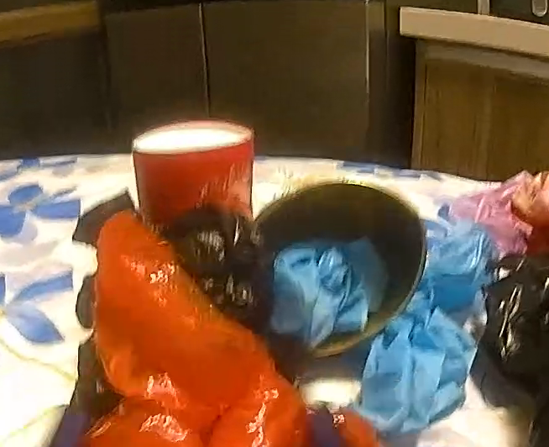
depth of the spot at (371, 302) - 8 in
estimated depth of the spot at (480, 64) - 33 in
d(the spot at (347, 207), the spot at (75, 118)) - 49 in
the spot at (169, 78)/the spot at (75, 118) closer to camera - the spot at (169, 78)
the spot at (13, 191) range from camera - 16 in
